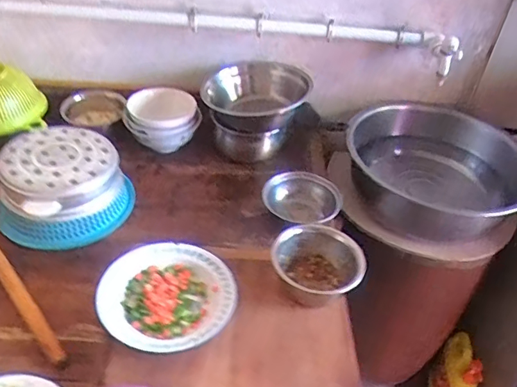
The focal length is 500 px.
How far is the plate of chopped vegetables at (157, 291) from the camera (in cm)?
73.9
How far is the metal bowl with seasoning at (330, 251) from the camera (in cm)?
77.7
